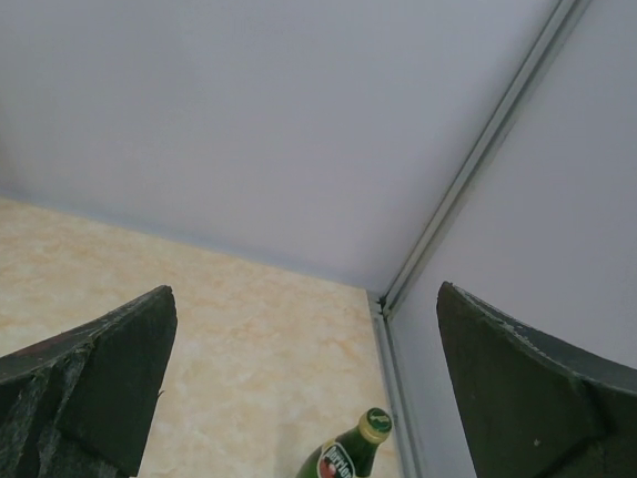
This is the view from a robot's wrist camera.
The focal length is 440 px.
Looking at this photo, is the point at [406, 62] or the point at [224, 227] farther from where the picture was taken? Answer: The point at [224, 227]
Looking at this photo, is the point at [487, 468] or the point at [299, 295] farther from where the picture was taken? Answer: The point at [299, 295]
Looking at this photo, is the point at [362, 120] or the point at [475, 398] farther from where the picture was taken? Answer: The point at [362, 120]
How much distance separates the camera from the point at [463, 122]? Answer: 69.0 cm
How far does the point at [463, 122] sit from the point at [299, 295]? Answer: 40.1 cm
What's the length of the vector from the point at [487, 468] to the point at [362, 120]? Answer: 62.3 cm
